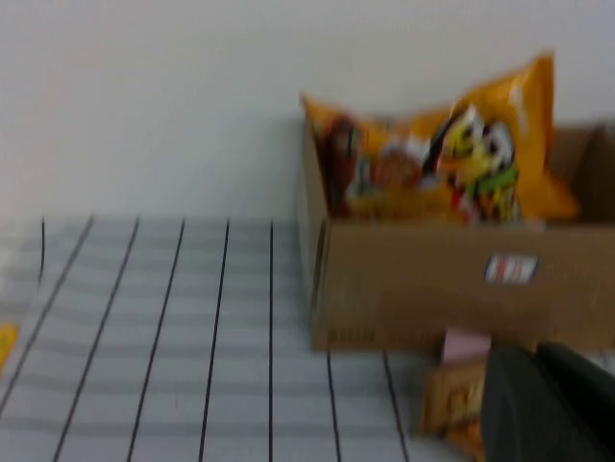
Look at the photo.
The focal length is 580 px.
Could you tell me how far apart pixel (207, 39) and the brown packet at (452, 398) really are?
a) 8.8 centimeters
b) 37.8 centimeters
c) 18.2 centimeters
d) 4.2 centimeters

b)

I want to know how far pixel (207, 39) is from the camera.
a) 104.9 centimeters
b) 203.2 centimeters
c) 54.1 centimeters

c)

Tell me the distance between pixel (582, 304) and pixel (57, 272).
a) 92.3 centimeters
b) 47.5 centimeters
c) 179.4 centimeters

b)

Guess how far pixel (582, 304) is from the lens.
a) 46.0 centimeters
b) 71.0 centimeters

a)

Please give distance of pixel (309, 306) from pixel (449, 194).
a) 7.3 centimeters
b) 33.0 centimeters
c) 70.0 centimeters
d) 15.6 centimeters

d)

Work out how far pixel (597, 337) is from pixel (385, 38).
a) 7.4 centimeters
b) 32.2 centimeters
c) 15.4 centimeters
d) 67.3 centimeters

b)

